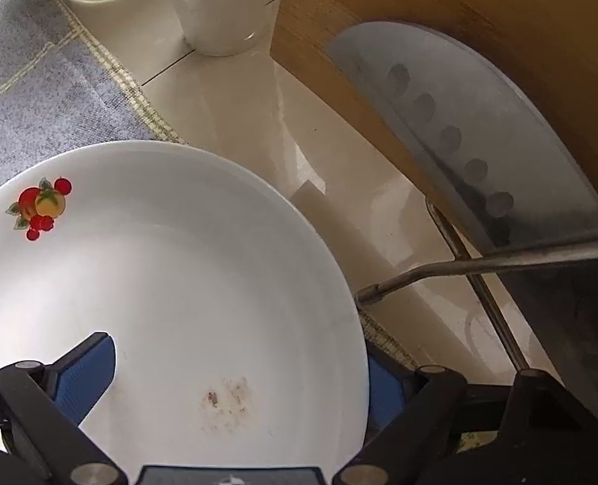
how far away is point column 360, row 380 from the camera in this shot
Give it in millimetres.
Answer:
about 117 mm
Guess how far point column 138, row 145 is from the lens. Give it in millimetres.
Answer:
about 147 mm
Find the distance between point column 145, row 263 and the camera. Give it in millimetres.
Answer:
about 158 mm
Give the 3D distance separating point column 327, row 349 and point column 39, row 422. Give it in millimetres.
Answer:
about 83 mm
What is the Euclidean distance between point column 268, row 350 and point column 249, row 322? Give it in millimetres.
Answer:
about 13 mm
